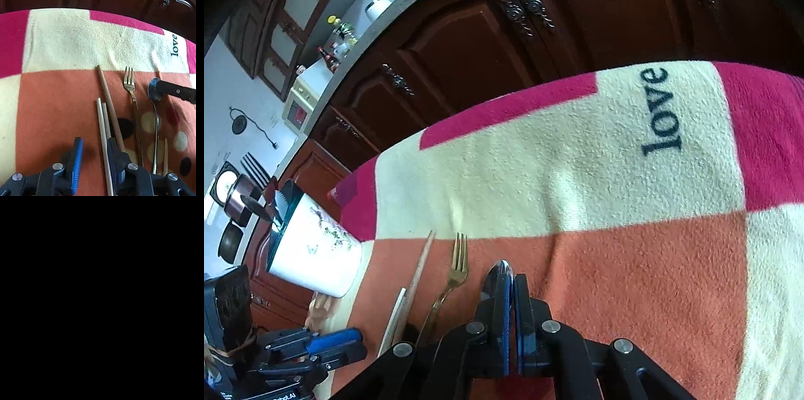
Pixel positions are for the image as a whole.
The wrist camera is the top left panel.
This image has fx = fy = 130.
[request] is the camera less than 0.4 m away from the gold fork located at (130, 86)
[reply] Yep.
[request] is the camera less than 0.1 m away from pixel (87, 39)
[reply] Nope.
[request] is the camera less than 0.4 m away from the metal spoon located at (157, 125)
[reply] Yep.
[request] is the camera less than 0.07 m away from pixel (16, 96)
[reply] Nope.
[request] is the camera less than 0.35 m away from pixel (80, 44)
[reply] Yep.
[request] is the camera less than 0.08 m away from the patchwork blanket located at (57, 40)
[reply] Nope.
